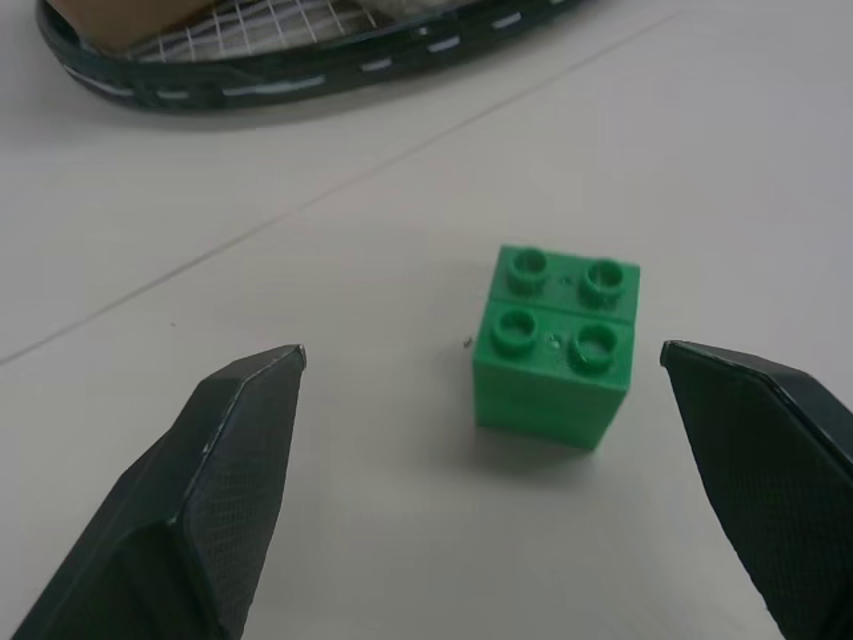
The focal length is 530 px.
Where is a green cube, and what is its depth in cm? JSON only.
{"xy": [555, 340], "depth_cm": 10.3}
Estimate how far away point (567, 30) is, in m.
0.21
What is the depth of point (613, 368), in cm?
9.8
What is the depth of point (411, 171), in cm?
17.9
